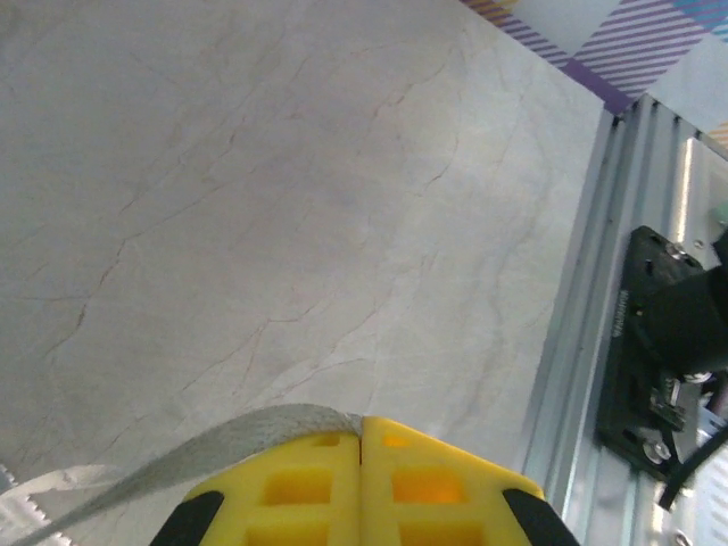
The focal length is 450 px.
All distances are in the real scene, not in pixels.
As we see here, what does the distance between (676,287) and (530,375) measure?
124 mm

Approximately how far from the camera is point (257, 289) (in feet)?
0.81

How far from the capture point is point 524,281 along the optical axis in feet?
1.03

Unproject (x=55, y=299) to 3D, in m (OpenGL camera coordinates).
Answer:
(-0.144, -0.012, -0.211)

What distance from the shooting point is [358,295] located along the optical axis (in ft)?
0.87

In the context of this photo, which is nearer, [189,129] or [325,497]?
[325,497]

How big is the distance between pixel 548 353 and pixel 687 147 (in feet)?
1.13

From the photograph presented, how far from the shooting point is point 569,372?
0.981 feet

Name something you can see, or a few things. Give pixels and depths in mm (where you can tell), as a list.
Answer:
- flat grey-white lace (206, 456)
- aluminium rail (592, 342): 318 mm

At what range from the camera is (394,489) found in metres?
0.07

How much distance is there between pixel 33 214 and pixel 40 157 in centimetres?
3.6

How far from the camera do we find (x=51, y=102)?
253 millimetres

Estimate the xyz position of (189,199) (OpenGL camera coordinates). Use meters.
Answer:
(-0.097, 0.043, -0.256)

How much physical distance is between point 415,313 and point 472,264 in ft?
0.20

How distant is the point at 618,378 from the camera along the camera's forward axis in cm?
29.3

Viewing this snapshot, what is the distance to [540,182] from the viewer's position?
1.203 ft

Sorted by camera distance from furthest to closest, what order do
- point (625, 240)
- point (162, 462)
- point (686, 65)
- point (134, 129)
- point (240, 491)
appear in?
point (686, 65)
point (625, 240)
point (134, 129)
point (162, 462)
point (240, 491)

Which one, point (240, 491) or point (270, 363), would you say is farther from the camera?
point (270, 363)
